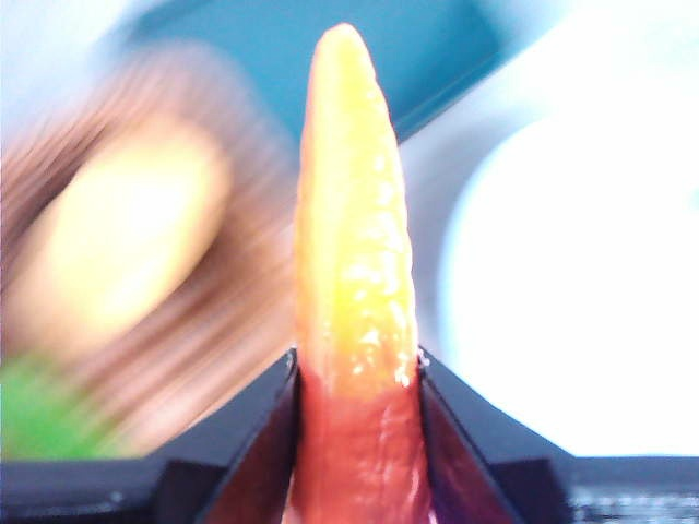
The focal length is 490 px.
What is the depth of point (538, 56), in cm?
39.7
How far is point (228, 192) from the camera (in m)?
0.255
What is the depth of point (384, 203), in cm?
12.4
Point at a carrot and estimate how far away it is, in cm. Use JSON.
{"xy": [360, 472], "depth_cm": 10.1}
